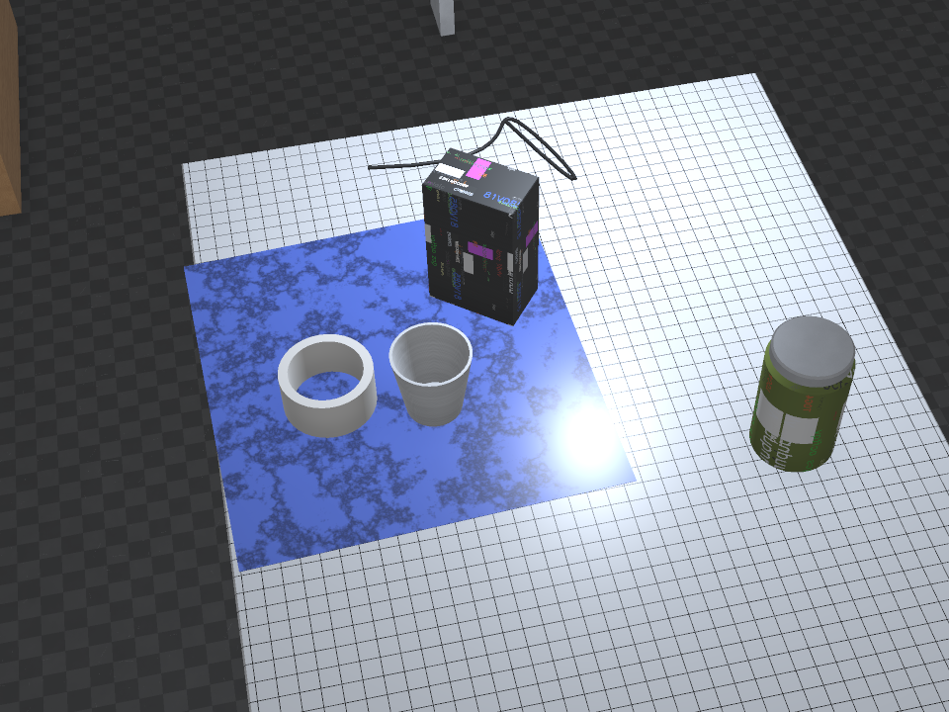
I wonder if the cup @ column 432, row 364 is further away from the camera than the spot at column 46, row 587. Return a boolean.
False
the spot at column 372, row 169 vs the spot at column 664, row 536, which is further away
The spot at column 372, row 169
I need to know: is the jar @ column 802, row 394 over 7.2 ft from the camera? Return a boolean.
False
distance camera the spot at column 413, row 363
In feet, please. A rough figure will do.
5 ft
